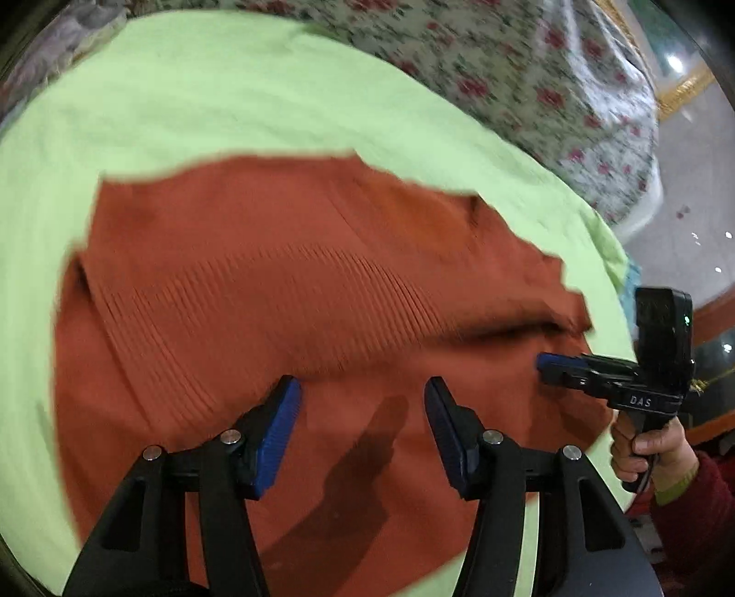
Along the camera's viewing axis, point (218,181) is 15 centimeters out.
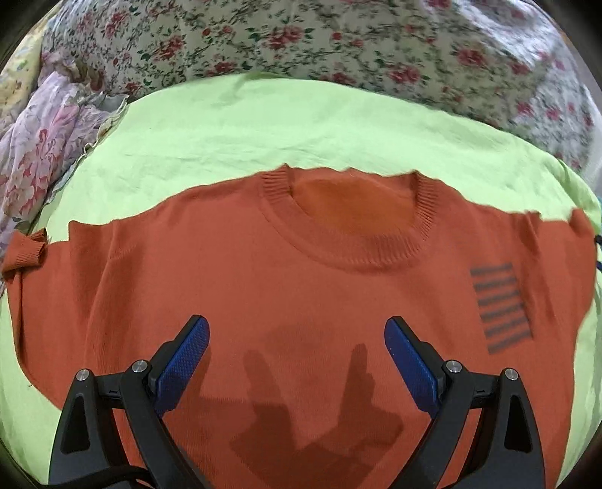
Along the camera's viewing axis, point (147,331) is 14 centimeters out.
